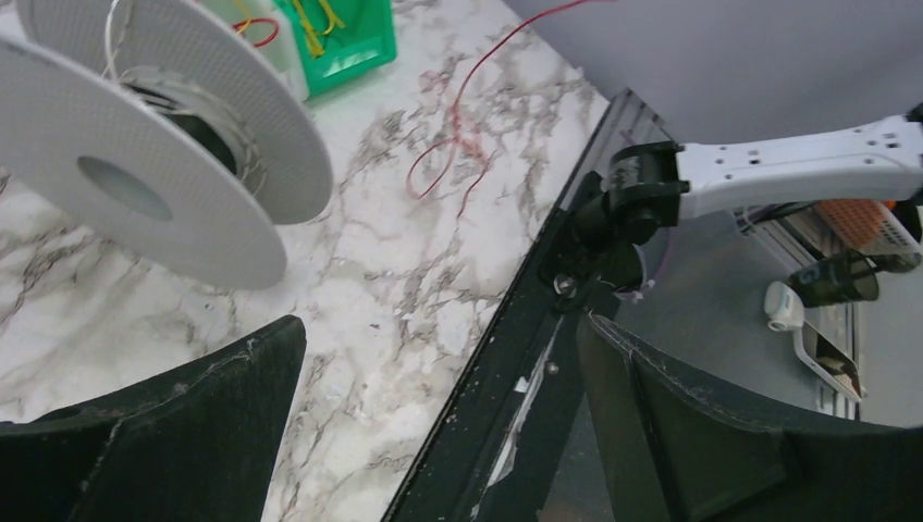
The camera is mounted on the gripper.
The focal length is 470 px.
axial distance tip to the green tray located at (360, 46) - 391 millimetres.
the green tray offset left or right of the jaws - 95 millimetres left.
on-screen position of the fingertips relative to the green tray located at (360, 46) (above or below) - Below.
